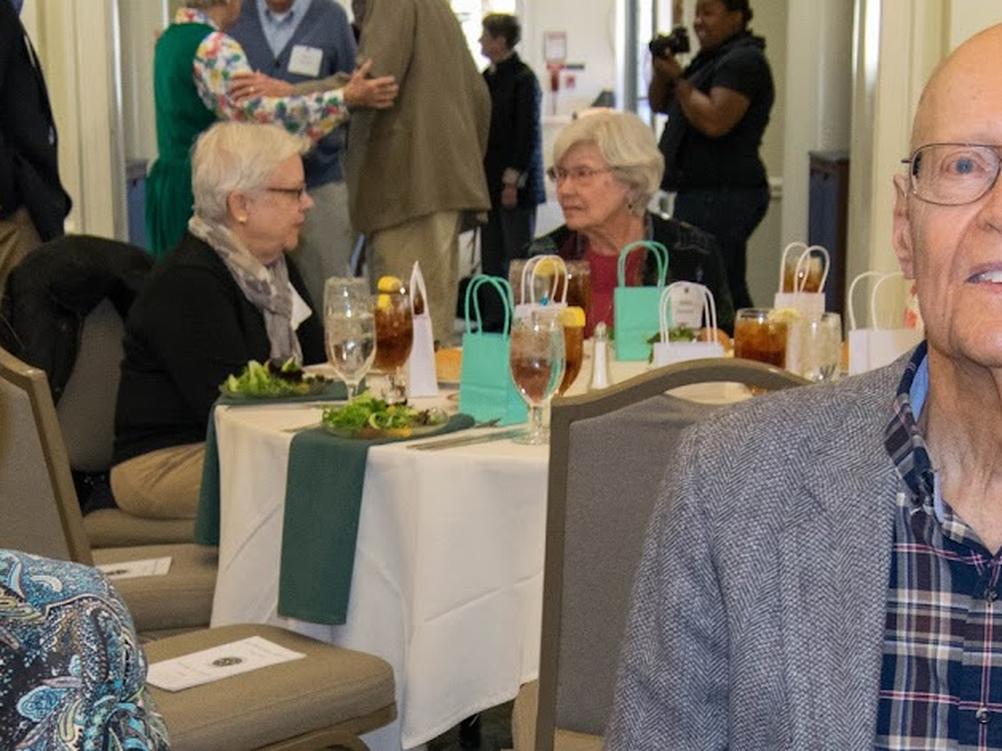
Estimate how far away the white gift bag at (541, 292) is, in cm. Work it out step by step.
Opposite edges: (559, 257), (514, 322)
Actual span ~ 18.3 cm
Span in the image = sqrt((559 - 514)**2 + (322 - 257)**2) = 79 px
Focal length ~ 1650 px
Distance = focal length * actual span / span in the image = 1650 * 18.3 / 79 = 382.2 cm
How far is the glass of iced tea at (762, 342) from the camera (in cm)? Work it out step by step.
Opposite edges: (773, 309), (773, 366)
Actual span ~ 10.9 cm
Span in the image = 366 - 309 = 57 px
Distance = focal length * actual span / span in the image = 1650 * 10.9 / 57 = 315.5 cm
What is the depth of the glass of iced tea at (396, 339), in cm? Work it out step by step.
Opposite edges: (394, 276), (392, 403)
Actual span ~ 25.2 cm
Span in the image = sqrt((394 - 392)**2 + (403 - 276)**2) = 127 px
Distance = focal length * actual span / span in the image = 1650 * 25.2 / 127 = 327.4 cm
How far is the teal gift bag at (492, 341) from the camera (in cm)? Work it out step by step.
Opposite edges: (493, 276), (492, 424)
Actual span ~ 27.9 cm
Span in the image = sqrt((493 - 492)**2 + (424 - 276)**2) = 148 px
Distance = focal length * actual span / span in the image = 1650 * 27.9 / 148 = 311.0 cm
